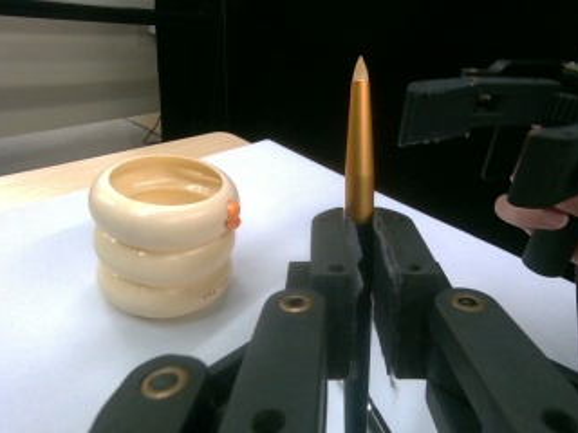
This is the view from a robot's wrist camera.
- What's the distance to the spot at pixel [40, 313] from the camera position?
- 29.6 centimeters
- Is the spot at pixel [289, 154] farther from the camera than the spot at pixel [159, 233]?
- yes
- Is the spot at pixel [537, 294] out past 80 centimeters from the camera?
- no
- The spot at pixel [289, 154] and the spot at pixel [138, 206]: distance?
- 39.0 centimeters
- What's the distance to the spot at pixel [138, 206] from the camera position?
- 25.8 centimeters
- How far from the camera would you say the spot at pixel [134, 121] is?
- 214.8 centimeters
- Taking depth into account, what's the distance between the spot at pixel [510, 69] and the spot at pixel [134, 121]?
- 220.8 centimeters
